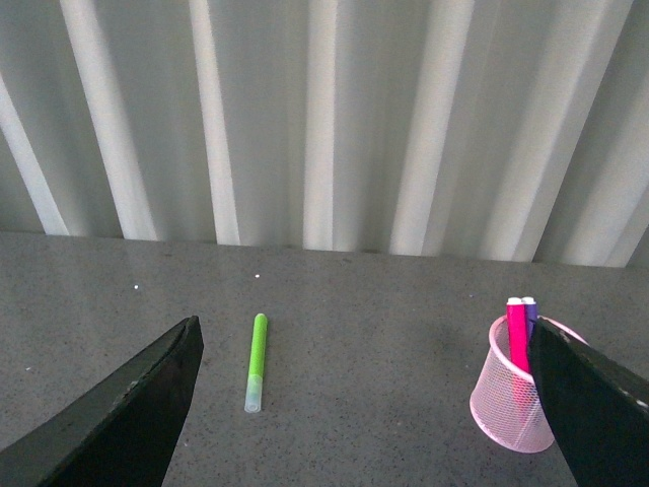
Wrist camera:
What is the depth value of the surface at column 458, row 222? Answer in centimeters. 67.9 cm
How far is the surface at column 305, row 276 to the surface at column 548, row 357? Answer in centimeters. 52.2 cm
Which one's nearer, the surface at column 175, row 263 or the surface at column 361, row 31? The surface at column 361, row 31
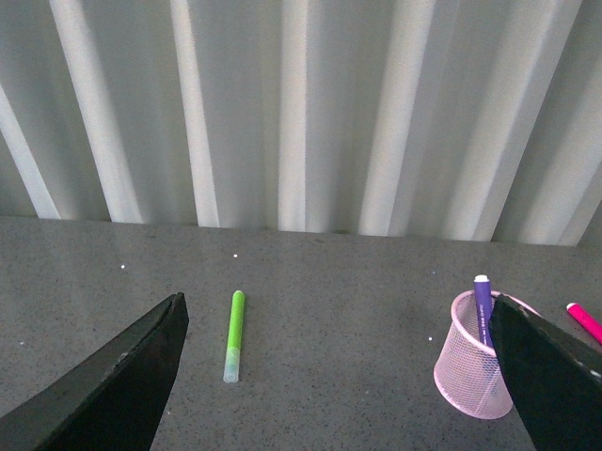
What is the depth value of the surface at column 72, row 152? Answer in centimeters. 63.8 cm
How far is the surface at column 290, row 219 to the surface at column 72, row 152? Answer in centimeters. 39.0 cm
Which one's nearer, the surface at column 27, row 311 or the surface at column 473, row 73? The surface at column 27, row 311
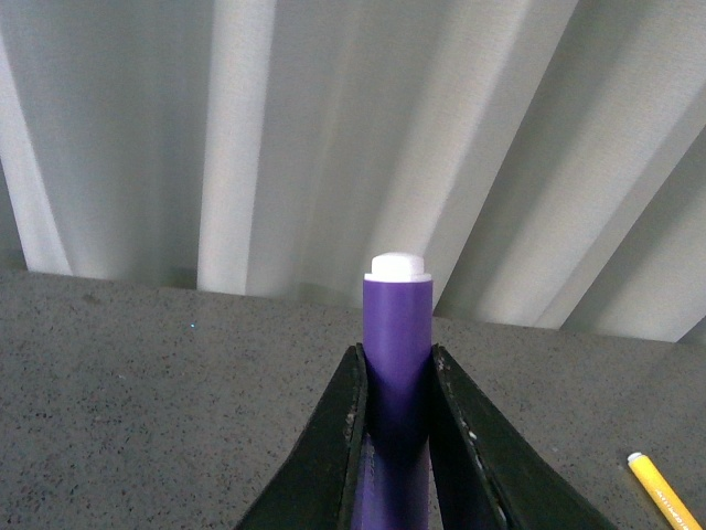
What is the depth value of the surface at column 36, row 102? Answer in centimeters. 28.2 cm
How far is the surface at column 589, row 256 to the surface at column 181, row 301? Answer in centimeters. 38.5 cm
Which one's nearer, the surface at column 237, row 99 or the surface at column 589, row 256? The surface at column 237, row 99
